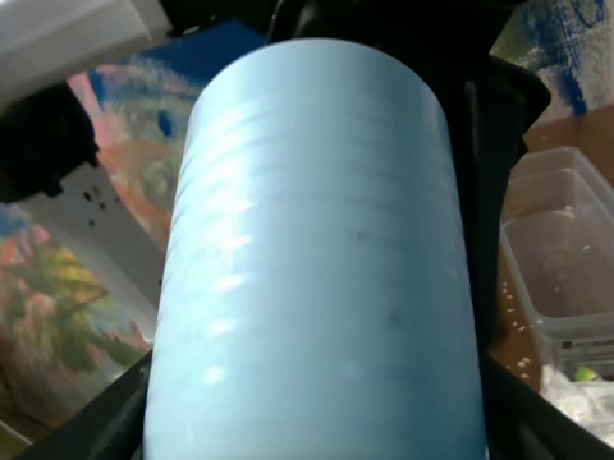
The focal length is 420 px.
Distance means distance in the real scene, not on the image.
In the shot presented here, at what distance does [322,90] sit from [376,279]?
0.04 m

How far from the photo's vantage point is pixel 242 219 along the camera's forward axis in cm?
7.3

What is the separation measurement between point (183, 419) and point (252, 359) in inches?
0.58

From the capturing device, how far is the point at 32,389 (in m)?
1.54

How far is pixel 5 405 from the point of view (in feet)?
4.77

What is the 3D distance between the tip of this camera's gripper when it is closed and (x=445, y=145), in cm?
6.2

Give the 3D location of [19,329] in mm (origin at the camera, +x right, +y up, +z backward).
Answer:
(-926, -320, -1362)

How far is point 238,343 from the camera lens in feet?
0.21

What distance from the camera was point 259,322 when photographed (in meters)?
0.07

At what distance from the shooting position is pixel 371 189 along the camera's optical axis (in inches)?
2.92

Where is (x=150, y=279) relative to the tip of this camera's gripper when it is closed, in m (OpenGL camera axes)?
(-0.153, -0.013, -0.308)

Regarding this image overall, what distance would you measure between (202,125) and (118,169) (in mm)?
1022

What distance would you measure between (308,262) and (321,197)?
0.039 feet

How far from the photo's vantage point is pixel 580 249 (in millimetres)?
538

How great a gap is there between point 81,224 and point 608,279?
22.45 inches

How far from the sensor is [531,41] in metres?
0.78

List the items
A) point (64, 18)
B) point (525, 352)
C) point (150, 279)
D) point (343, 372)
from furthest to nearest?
1. point (525, 352)
2. point (150, 279)
3. point (64, 18)
4. point (343, 372)

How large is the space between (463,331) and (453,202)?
2.9cm

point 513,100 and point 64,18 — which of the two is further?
point 64,18

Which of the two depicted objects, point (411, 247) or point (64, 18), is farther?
point (64, 18)

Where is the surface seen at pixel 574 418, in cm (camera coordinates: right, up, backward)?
(22.7, -16.0, -34.2)

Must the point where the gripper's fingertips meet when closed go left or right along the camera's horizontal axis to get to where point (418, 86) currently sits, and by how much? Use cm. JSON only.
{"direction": "right", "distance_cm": 2.3}

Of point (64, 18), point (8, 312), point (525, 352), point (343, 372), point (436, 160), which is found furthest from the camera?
point (8, 312)

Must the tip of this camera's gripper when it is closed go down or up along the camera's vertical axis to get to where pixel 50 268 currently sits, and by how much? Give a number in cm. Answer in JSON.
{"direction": "down", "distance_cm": 7.7}

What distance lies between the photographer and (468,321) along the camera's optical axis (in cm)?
8.0

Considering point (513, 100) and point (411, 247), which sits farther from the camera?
point (513, 100)

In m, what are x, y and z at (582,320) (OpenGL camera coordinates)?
(0.244, -0.080, -0.356)
